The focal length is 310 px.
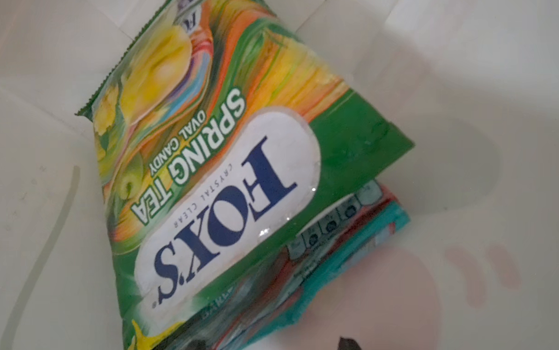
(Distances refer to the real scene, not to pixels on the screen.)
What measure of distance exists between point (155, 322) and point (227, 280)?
4.4 cm

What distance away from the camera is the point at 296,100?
0.372ft

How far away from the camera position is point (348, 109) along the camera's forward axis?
0.11 metres

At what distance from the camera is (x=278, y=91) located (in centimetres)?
11.8

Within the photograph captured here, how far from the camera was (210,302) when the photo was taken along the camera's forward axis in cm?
12.7

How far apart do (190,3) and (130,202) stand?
0.10 metres

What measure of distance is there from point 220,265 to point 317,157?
2.25 inches

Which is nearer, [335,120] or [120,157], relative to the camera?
[335,120]

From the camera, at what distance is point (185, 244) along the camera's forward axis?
135 mm

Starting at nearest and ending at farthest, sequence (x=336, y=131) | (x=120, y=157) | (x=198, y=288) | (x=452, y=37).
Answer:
(x=336, y=131), (x=198, y=288), (x=452, y=37), (x=120, y=157)

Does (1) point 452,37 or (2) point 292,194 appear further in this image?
(1) point 452,37

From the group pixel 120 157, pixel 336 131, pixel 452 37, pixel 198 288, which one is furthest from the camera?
pixel 120 157

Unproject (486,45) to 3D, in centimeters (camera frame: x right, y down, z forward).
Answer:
(9.3, -5.4, 14.4)

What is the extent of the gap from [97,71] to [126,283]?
0.443ft

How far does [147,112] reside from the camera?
164 mm

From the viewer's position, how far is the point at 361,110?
0.346ft

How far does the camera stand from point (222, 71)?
0.448ft

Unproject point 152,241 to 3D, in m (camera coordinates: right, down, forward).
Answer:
(-0.061, 0.030, 0.146)

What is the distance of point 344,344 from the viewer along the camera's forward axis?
0.294ft

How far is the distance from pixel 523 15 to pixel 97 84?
240mm

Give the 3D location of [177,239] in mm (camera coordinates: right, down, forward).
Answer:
(-46, 27, 138)

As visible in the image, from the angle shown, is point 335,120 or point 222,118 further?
point 222,118
